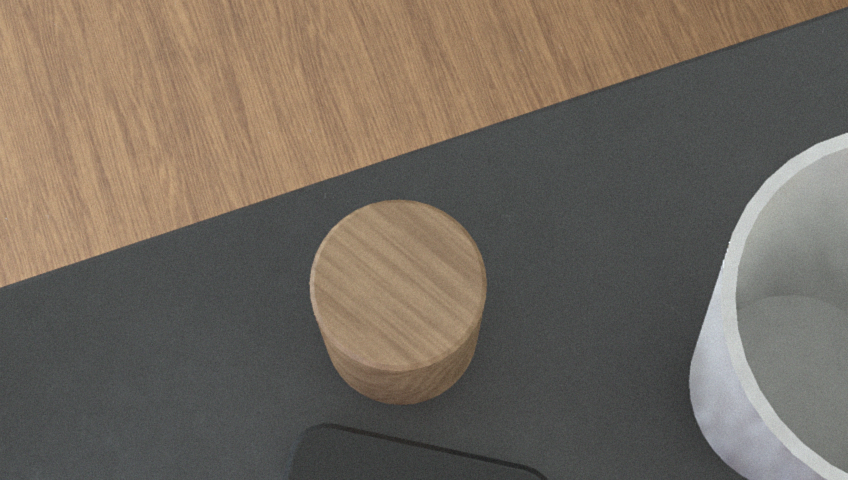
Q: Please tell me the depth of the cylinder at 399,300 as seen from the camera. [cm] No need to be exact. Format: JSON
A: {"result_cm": 29}
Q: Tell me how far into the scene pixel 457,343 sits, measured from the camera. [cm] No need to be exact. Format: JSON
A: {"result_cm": 29}
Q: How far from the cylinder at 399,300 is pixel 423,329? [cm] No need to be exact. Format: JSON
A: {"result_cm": 1}
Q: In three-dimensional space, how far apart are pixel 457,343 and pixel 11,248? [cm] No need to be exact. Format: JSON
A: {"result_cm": 104}
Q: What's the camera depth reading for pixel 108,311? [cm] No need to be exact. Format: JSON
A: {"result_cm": 34}
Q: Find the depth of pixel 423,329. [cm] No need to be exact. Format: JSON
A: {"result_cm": 29}
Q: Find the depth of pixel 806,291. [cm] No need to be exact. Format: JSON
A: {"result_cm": 34}
